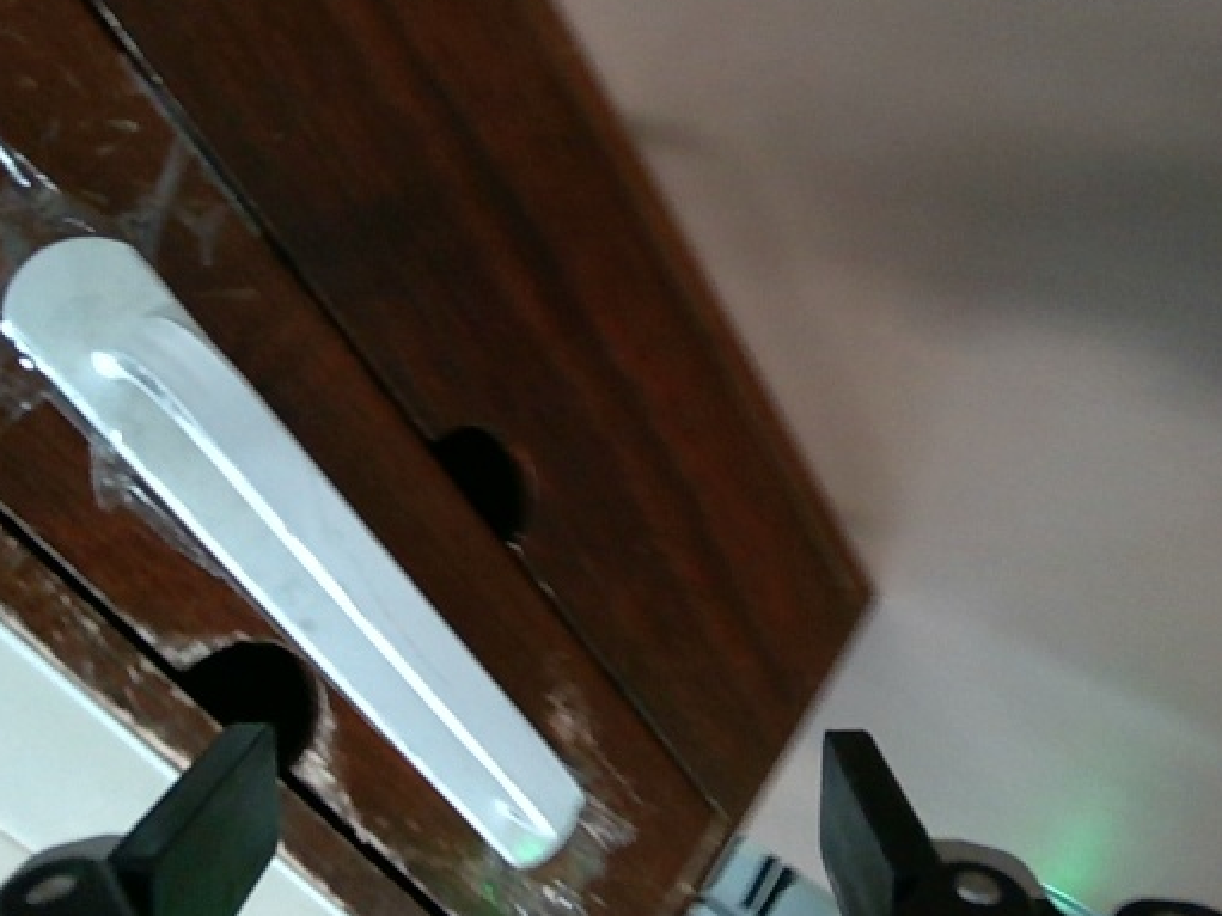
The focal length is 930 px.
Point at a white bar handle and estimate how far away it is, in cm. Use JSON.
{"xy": [280, 539], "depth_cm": 21.1}
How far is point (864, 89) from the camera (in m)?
0.24
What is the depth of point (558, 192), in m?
0.29
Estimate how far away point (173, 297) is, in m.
0.20
